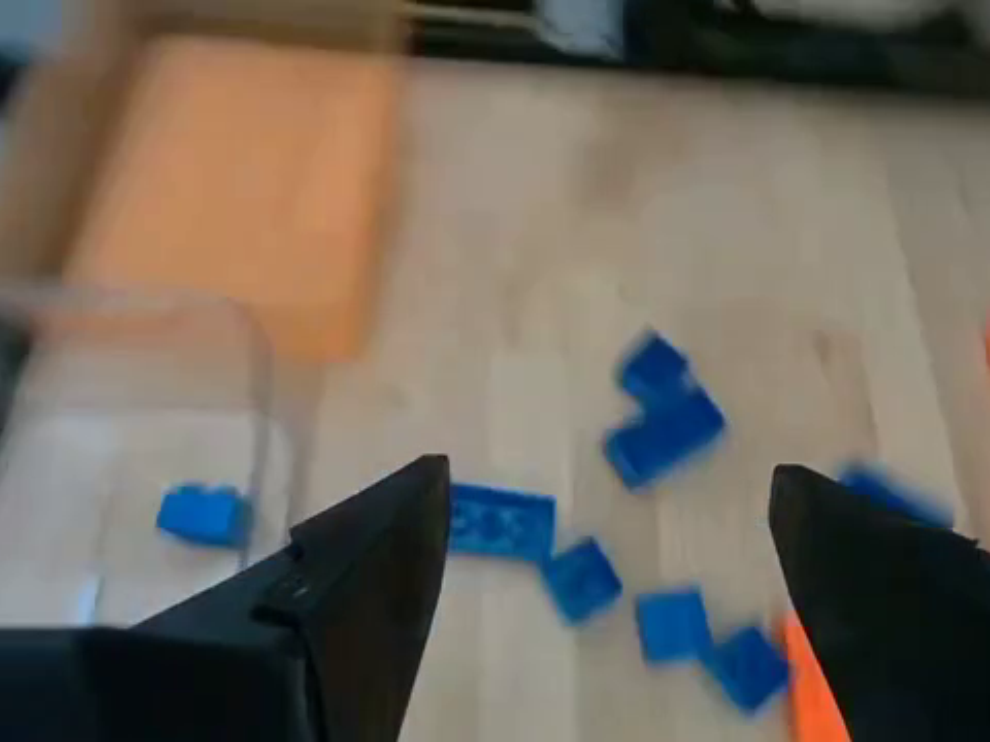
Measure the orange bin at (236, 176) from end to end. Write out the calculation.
Actual size ≈ 17.4 cm
Edge pixels: (121, 131), (380, 221)
Size in pixels = √((380 - 121)² + (221 - 131)²) = 274 px
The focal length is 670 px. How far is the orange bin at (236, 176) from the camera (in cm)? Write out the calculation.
Distance = focal length × actual size / size in pixels = 670 × 17.4 / 274 = 42.5 cm
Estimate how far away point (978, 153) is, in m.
0.513
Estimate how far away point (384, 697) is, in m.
0.078
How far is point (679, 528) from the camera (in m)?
0.366
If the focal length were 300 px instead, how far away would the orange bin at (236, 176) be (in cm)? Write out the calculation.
Distance = focal length × actual size / size in pixels = 300 × 17.4 / 274 = 19.1 cm
